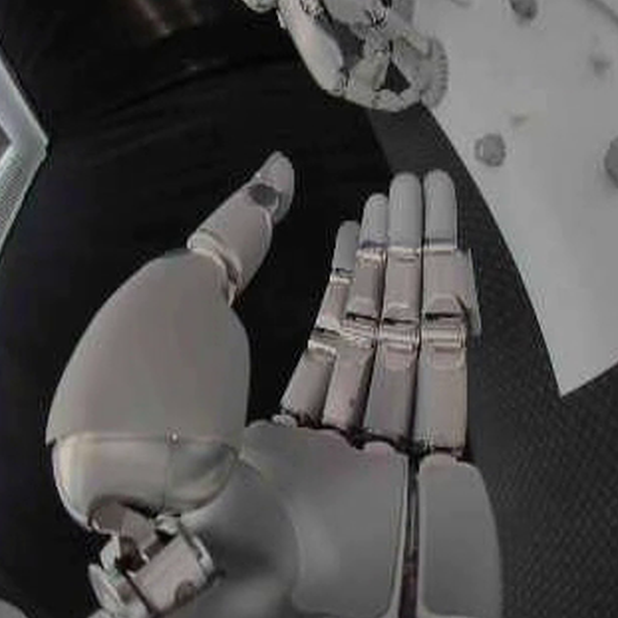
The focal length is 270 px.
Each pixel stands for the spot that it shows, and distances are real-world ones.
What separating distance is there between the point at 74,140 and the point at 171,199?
0.998 meters

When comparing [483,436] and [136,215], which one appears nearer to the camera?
[483,436]

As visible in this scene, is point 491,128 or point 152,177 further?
point 152,177

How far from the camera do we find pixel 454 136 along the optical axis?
0.820 ft

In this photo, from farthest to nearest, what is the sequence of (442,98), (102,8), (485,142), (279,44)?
(279,44) > (102,8) > (442,98) > (485,142)

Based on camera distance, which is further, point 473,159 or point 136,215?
point 136,215

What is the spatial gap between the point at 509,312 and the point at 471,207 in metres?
0.094

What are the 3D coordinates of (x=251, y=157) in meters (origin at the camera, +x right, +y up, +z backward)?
(-0.227, 0.493, -1.018)

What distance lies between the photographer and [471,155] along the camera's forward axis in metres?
0.227

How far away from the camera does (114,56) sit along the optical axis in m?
0.905

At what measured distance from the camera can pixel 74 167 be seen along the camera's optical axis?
39.96 inches

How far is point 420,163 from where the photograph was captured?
0.350m

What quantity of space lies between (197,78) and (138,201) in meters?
0.766

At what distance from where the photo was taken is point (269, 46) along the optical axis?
1196 millimetres

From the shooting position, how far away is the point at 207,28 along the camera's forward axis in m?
1.007

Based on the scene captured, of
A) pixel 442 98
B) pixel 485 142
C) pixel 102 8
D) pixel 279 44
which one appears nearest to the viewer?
pixel 485 142

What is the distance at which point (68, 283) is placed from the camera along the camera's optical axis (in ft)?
2.614

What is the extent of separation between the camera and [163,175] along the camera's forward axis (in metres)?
0.987

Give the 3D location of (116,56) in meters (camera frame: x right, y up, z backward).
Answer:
(-0.973, 1.042, -0.912)

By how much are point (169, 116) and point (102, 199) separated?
0.514 meters

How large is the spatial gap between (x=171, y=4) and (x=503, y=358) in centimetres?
155.0

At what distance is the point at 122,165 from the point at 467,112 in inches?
53.95

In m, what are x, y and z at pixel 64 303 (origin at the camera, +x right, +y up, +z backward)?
(-0.927, -0.010, -0.769)
